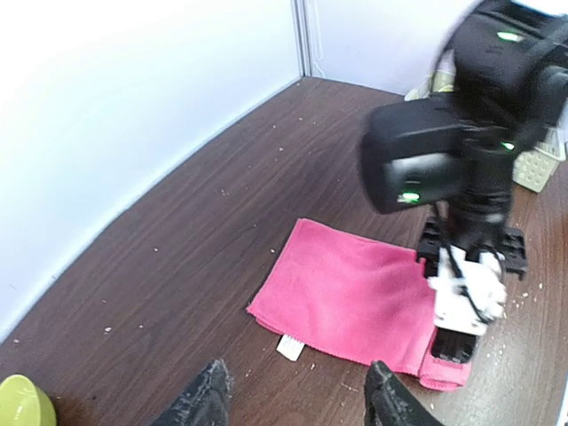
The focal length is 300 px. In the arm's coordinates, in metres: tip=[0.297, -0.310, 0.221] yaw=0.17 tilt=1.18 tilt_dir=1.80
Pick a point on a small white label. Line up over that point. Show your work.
Small white label: at (290, 348)
Spot straight below the gripper: (323, 423)
Gap right in the image ≈ -0.033 m
Gap up in the image ≈ 0.082 m
Image right, in the arm's axes = (cos(yaw), sin(yaw)) = (cos(0.17), sin(0.17)) = (0.986, 0.169)
Image up, in the arm's axes = (-sin(yaw), cos(yaw)) = (-0.169, 0.986)
Move = gap right × image right + gap up × image up = -0.033 × (0.986, 0.169) + 0.082 × (-0.169, 0.986) = (-0.046, 0.075) m
New position = tip + move = (0.297, -0.310) + (-0.046, 0.075) = (0.251, -0.235) m
Distance to move = √((-0.046)² + 0.075²) = 0.088 m
Lined up before the move (within 0.02 m)? 0.088 ≥ 0.02, so no
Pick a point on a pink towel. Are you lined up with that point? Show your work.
Pink towel: at (351, 296)
Spot straight below the gripper: (323, 423)
Gap right in the image ≈ 0.038 m
Gap up in the image ≈ 0.137 m
Image right, in the arm's axes = (cos(yaw), sin(yaw)) = (cos(0.17), sin(0.17)) = (0.986, 0.169)
Image up, in the arm's axes = (-sin(yaw), cos(yaw)) = (-0.169, 0.986)
Move = gap right × image right + gap up × image up = 0.038 × (0.986, 0.169) + 0.137 × (-0.169, 0.986) = (0.014, 0.142) m
New position = tip + move = (0.297, -0.310) + (0.014, 0.142) = (0.311, -0.168) m
Distance to move = √(0.014² + 0.142²) = 0.143 m
Lined up (within 0.02 m)? 0.143 ≥ 0.02, so no
